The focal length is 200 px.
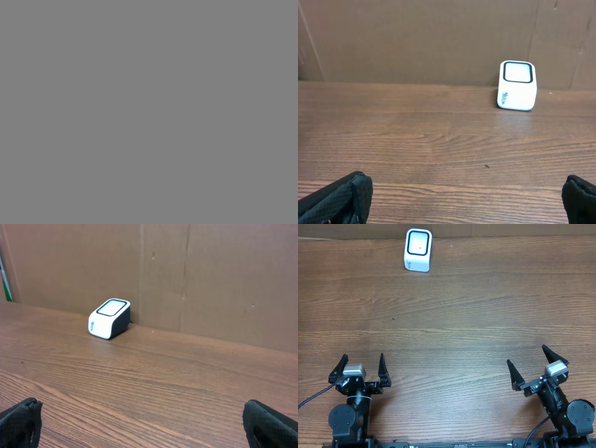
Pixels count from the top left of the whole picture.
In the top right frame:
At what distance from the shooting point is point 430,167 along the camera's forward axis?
0.33 metres

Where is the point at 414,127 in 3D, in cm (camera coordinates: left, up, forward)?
(6.6, -3.2, 43.1)

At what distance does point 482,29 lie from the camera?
54.9cm

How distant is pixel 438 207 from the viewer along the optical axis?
26.9 cm

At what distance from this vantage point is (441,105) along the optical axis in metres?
0.51

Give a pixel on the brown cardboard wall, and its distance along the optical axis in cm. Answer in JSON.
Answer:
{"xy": [421, 37], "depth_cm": 59.0}

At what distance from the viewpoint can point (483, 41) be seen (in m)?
0.56

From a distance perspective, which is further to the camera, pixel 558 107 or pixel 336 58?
pixel 336 58

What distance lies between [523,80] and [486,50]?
0.16 m

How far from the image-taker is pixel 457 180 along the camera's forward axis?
30.5 centimetres

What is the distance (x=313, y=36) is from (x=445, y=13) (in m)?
0.42

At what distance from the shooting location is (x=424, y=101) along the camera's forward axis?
53.3 centimetres

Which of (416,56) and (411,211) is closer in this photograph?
(411,211)

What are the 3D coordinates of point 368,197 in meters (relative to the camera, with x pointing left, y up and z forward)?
(0.038, -0.042, 0.101)

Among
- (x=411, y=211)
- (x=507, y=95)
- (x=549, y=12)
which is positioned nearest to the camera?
(x=411, y=211)

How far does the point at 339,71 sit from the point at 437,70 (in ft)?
1.08

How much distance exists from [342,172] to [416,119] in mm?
180

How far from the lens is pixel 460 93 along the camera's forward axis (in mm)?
571
